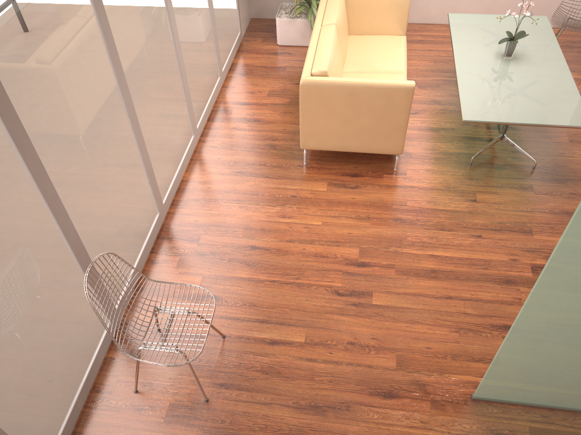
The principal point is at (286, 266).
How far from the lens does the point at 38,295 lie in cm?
245

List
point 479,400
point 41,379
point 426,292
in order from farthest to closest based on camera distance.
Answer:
point 426,292, point 479,400, point 41,379

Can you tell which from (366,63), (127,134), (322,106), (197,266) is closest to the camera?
(127,134)

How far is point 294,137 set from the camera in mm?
4660

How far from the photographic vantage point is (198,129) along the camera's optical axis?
4615mm

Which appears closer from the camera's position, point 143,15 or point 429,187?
point 143,15

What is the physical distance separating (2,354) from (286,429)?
1509 mm

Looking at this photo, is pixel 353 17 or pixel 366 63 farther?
pixel 353 17

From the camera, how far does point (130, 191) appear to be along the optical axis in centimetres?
335

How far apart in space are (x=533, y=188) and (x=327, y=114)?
1.79 metres

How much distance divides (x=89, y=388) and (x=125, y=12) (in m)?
2.30

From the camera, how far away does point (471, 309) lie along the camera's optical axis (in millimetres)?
3344

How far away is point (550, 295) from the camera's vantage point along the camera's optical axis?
7.05 ft

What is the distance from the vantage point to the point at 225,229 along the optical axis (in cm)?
391

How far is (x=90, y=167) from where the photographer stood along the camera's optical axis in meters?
2.82

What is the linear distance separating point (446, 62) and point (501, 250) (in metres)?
2.76

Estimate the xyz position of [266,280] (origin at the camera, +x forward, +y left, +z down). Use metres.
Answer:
(3.57, 0.14, 0.10)

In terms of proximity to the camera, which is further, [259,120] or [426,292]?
[259,120]

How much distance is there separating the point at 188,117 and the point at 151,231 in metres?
1.19

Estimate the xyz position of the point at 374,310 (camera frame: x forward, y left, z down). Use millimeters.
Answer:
(3368, -591, 297)

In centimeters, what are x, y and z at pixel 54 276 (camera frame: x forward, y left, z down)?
(257, 119, 5)

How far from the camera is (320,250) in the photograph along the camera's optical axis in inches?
147

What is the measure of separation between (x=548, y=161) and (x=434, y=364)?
2370 millimetres
